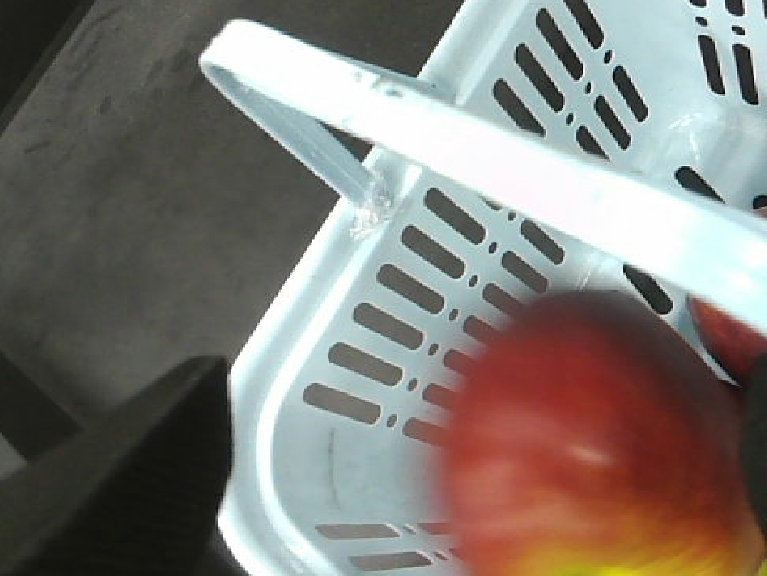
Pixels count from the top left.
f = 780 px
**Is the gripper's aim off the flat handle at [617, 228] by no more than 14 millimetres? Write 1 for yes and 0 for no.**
0

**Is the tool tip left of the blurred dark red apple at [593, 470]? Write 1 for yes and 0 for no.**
1

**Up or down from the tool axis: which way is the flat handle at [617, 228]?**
up

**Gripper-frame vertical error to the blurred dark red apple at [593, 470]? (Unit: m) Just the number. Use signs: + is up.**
-0.043

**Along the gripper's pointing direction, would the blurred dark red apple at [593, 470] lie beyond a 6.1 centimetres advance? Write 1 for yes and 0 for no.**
0

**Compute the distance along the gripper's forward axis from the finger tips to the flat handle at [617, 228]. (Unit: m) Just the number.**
0.014

